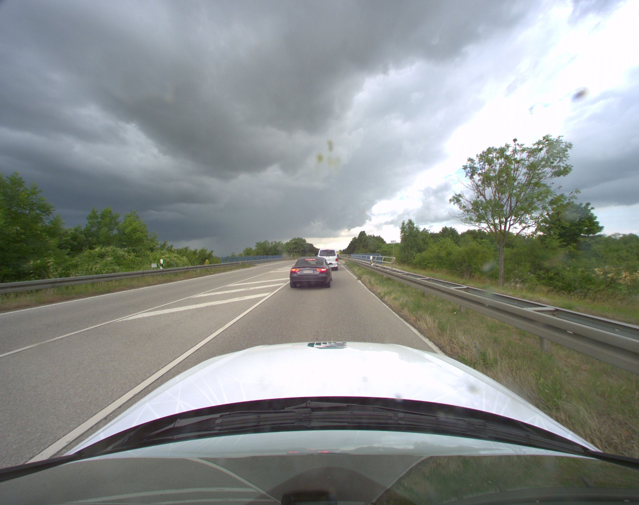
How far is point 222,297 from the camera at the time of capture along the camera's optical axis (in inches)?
340

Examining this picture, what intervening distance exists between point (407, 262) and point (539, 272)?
41.8ft

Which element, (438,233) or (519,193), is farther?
(438,233)

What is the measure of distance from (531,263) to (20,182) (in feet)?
71.6

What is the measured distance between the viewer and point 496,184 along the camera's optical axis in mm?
9897

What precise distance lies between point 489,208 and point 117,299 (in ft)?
48.6

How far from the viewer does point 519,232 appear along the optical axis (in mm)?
10374

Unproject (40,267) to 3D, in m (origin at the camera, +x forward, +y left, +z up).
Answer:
(10.10, 11.98, -0.68)

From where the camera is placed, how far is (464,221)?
37.2ft

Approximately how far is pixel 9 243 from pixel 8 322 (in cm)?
647

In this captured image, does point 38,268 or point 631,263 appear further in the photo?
point 38,268

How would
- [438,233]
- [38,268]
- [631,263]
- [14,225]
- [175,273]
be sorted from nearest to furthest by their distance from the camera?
1. [631,263]
2. [14,225]
3. [38,268]
4. [175,273]
5. [438,233]

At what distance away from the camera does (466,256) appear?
13671 mm

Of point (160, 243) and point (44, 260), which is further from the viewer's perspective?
point (160, 243)

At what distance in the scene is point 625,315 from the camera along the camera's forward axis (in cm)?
521

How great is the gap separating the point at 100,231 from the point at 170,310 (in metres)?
16.7

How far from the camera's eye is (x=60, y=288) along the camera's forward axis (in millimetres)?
8692

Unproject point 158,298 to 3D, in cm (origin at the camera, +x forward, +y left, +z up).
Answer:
(866, 598, -169)

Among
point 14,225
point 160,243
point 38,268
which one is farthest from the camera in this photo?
point 160,243

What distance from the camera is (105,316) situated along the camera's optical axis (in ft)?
20.1

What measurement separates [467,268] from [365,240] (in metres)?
50.0

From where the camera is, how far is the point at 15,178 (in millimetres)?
9966

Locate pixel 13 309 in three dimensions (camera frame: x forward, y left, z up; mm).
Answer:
(6886, 8947, -1646)
